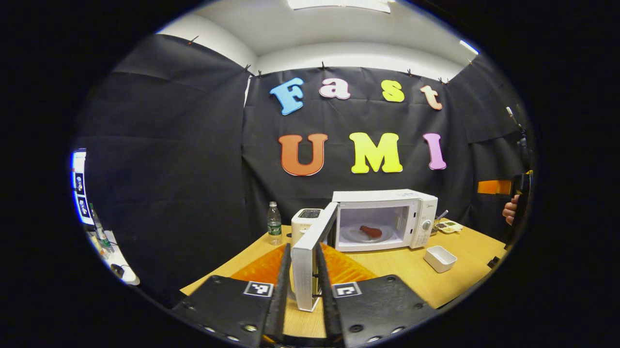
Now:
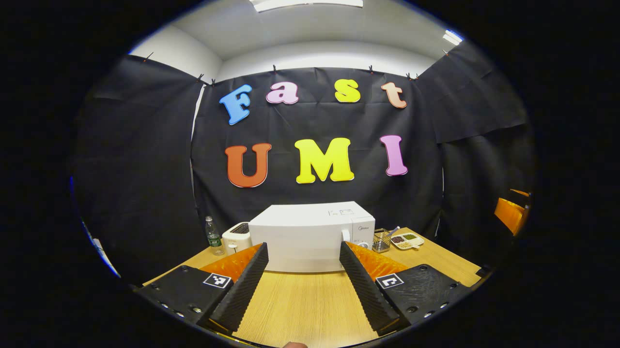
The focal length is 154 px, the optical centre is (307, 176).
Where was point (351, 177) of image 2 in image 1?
[400, 169]
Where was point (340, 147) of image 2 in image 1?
[390, 141]
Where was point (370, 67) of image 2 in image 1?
[408, 71]
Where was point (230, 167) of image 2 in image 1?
[285, 156]
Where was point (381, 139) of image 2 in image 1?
[424, 136]
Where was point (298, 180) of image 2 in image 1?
[353, 169]
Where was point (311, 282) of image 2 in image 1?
[383, 261]
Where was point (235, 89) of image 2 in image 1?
[286, 81]
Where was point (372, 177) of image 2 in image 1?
[418, 170]
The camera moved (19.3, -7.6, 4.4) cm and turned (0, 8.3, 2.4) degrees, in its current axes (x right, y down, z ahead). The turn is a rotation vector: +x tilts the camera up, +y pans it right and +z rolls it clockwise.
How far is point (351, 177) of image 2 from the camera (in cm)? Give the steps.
Same point in image 1: (400, 169)
Lens distortion: too large to triangulate
Estimated depth ≈ 87.6 cm
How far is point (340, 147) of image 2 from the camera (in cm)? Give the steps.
Same point in image 1: (390, 141)
Lens distortion: too large to triangulate
Estimated depth ≈ 89.5 cm
